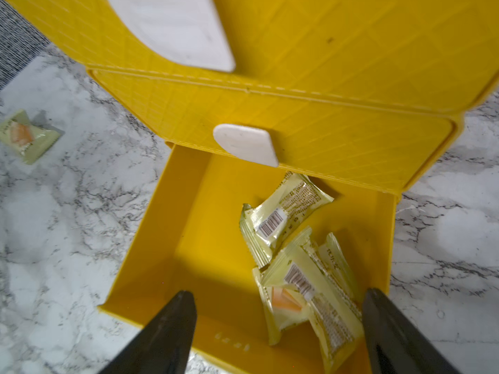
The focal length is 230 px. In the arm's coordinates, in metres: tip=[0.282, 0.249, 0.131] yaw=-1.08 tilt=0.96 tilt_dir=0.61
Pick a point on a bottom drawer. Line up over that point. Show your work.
Bottom drawer: at (187, 252)
Spot straight below the gripper: (300, 305)
Offset right in the image ≈ -0.114 m
Offset up in the image ≈ 0.043 m
Image right, in the arm's axes = (cos(yaw), sin(yaw)) = (cos(-1.08), sin(-1.08)) = (0.471, -0.882)
Image up, in the arm's axes = (-sin(yaw), cos(yaw)) = (0.882, 0.471)
Move = offset right * image right + offset up * image up = -0.114 * (0.471, -0.882) + 0.043 * (0.882, 0.471) = (-0.016, 0.121) m
Goal = tip + move = (0.282, 0.249) + (-0.016, 0.121) = (0.266, 0.370) m
Length of the move = sqrt((-0.016)^2 + 0.121^2) = 0.122 m
Lined up before moving (within 0.02 m)? 0.122 >= 0.02, so no
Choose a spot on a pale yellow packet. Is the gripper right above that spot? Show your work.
Pale yellow packet: at (269, 222)
Spot straight below the gripper: (300, 305)
Offset right in the image ≈ -0.026 m
Offset up in the image ≈ 0.060 m
Image right, in the arm's axes = (cos(yaw), sin(yaw)) = (cos(-1.08), sin(-1.08)) = (0.471, -0.882)
Image up, in the arm's axes = (-sin(yaw), cos(yaw)) = (0.882, 0.471)
Move = offset right * image right + offset up * image up = -0.026 * (0.471, -0.882) + 0.060 * (0.882, 0.471) = (0.041, 0.051) m
Goal = tip + move = (0.282, 0.249) + (0.041, 0.051) = (0.323, 0.300) m
Length of the move = sqrt(0.041^2 + 0.051^2) = 0.065 m
Lined up (within 0.02 m)? 0.065 >= 0.02, so no
